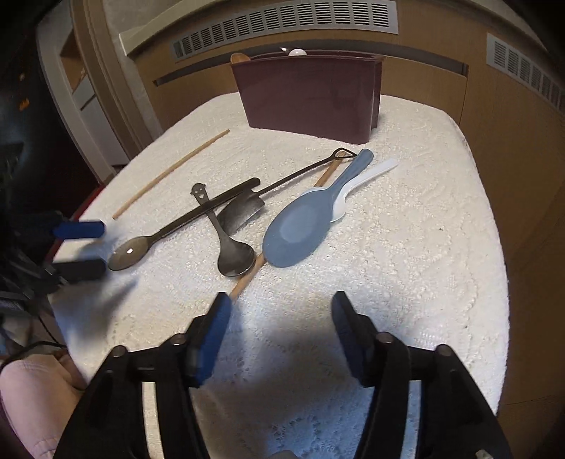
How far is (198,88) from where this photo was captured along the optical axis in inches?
19.27

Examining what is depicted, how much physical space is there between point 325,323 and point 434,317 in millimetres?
71

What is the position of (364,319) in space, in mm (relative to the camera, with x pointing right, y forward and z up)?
(37, 86, -35)

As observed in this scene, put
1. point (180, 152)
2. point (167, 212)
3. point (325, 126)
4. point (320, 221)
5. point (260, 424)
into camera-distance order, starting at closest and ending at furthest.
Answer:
point (260, 424)
point (320, 221)
point (167, 212)
point (325, 126)
point (180, 152)

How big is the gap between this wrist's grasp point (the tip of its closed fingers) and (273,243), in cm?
3.7

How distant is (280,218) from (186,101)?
2.133 ft

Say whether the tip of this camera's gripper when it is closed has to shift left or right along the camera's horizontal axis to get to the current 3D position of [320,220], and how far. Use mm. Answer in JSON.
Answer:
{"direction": "right", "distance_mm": 25}

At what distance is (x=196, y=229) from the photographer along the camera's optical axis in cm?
17.9

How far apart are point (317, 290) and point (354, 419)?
82 mm

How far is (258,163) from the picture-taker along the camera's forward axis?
0.738 feet

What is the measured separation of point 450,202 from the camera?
15.3 centimetres

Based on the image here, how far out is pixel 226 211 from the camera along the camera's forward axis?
17.9 centimetres

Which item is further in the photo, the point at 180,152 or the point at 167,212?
the point at 180,152

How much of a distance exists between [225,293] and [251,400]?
0.063 meters

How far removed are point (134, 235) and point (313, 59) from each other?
0.260m

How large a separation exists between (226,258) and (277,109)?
202 millimetres

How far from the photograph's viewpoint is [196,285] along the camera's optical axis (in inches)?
5.72

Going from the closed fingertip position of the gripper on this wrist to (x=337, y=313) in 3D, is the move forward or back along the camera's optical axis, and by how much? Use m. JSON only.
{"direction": "back", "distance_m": 0.028}

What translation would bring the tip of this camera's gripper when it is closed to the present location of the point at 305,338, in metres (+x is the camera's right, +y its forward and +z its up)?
(0.013, -0.016, -0.019)

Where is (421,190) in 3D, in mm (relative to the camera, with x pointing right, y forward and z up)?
(130, 167, 45)

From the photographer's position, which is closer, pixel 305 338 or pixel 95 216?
pixel 305 338

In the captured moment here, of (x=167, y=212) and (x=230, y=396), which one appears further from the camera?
(x=167, y=212)

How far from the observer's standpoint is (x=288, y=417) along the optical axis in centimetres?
8.6

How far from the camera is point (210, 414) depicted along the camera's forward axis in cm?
9.0

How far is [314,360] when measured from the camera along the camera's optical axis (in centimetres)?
10.5

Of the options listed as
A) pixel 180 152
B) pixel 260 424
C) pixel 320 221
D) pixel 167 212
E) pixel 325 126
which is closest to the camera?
pixel 260 424

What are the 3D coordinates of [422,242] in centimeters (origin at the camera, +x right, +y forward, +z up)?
(10.5, 13.6, -0.2)
